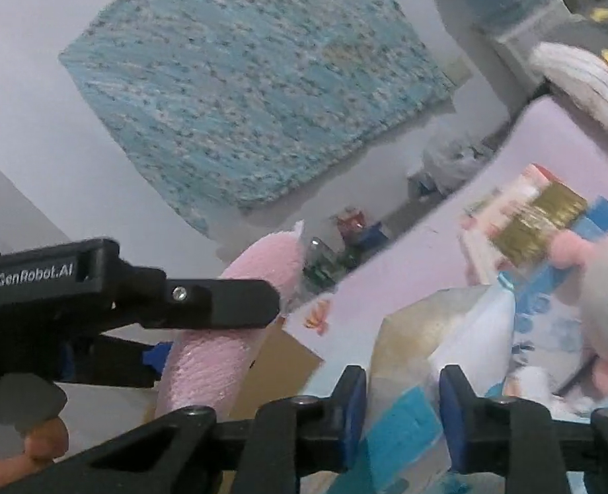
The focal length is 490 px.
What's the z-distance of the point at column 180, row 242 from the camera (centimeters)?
216.5 cm.
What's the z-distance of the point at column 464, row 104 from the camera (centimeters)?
174.3 cm.
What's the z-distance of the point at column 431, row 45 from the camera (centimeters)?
166.6 cm.
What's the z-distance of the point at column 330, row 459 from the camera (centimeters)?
9.0 cm.
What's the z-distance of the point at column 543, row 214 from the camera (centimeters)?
35.7 cm.
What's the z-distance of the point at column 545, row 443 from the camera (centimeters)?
7.2 cm.
